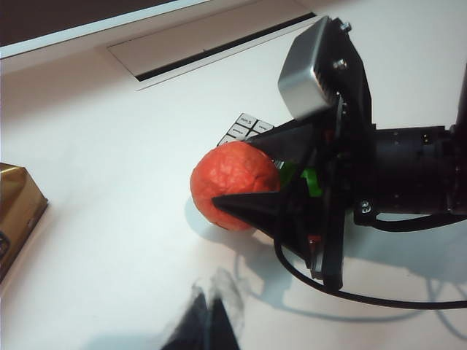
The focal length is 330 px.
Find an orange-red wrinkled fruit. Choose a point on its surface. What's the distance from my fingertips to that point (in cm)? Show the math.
Where the fingertips would meet: pixel (207, 308), depth ≈ 9.5 cm
Orange-red wrinkled fruit: pixel (236, 167), depth ≈ 24.9 cm
Ahead = object depth − fingertip depth = 24.9 − 9.5 = 15.4 cm
Right of the fingertips ≈ 0.7 cm
Down from the fingertips ≈ -4.4 cm
Total distance = √(ahead² + right² + down²) = √(15.4² + 0.7² + (-4.4)²) = 16.0 cm
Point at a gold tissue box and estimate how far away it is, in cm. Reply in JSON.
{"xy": [23, 203], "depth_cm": 28.0}
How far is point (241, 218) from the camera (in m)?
0.242
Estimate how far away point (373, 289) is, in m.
0.307
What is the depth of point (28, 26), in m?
0.428
